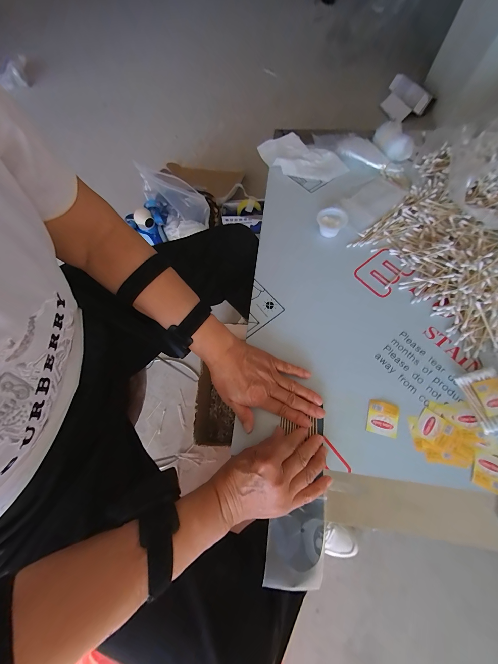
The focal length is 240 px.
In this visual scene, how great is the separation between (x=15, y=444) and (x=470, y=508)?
0.460 metres

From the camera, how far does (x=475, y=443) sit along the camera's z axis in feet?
1.016

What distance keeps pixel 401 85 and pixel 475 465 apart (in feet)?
5.674

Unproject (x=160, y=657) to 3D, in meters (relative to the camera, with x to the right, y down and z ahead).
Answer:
(-0.087, 0.321, 0.234)

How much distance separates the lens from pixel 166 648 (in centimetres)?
23.5

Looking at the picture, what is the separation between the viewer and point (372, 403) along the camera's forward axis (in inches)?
13.24

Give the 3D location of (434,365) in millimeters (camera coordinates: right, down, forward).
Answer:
(274, 50, 350)

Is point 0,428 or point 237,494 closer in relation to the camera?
point 0,428

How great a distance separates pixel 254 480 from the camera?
10.22 inches

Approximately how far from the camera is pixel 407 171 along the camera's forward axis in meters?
0.488

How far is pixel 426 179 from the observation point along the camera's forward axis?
45.9 cm

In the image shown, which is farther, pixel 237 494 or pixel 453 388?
pixel 453 388

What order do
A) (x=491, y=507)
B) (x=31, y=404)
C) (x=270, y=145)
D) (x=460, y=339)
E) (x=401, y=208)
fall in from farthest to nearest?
1. (x=270, y=145)
2. (x=401, y=208)
3. (x=460, y=339)
4. (x=491, y=507)
5. (x=31, y=404)

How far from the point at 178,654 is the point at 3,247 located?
0.392 meters

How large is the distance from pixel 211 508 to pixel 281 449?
0.095 meters

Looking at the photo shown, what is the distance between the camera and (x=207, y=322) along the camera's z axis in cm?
31.5

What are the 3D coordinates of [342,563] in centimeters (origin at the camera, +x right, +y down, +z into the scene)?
(24.4, 60.3, 61.7)

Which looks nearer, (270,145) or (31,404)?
(31,404)

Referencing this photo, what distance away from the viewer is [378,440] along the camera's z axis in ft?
1.052

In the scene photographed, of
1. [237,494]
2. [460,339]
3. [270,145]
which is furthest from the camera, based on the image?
[270,145]

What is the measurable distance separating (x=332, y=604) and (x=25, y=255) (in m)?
0.921

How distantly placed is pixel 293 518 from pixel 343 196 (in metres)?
0.549

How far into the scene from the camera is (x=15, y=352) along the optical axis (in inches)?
5.84
